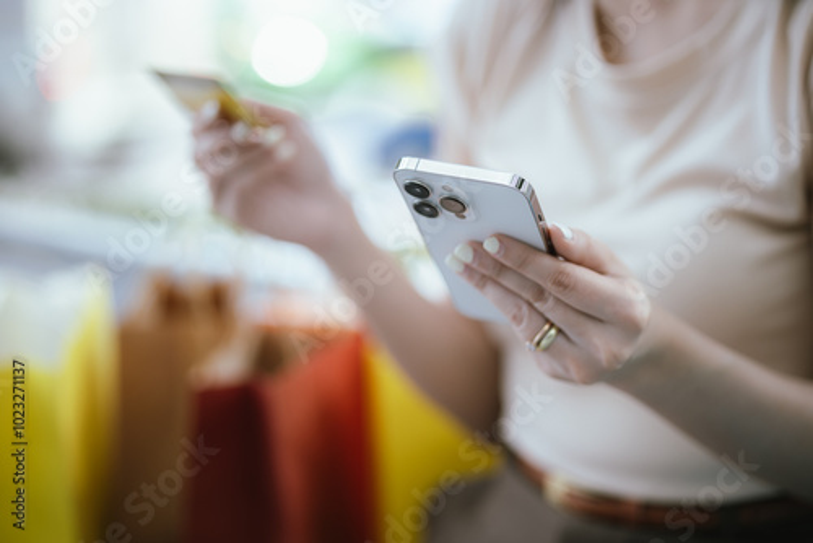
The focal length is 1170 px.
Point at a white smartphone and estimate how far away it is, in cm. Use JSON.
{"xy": [469, 217], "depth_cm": 70.7}
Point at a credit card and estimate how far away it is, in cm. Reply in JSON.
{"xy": [207, 93], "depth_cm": 87.4}
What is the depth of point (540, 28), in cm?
95.7
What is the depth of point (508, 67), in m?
0.954
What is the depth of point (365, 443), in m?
1.194
